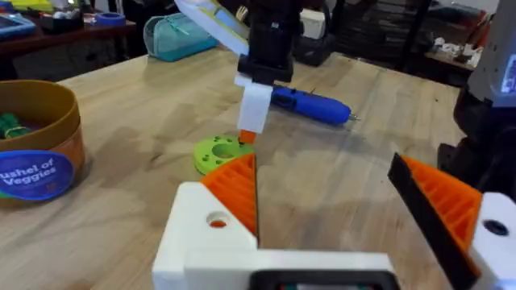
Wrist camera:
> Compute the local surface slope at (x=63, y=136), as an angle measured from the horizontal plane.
88 deg
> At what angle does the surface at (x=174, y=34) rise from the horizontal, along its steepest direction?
77 deg
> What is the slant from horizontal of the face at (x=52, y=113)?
83 deg
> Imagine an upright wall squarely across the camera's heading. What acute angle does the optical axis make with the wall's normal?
35 deg
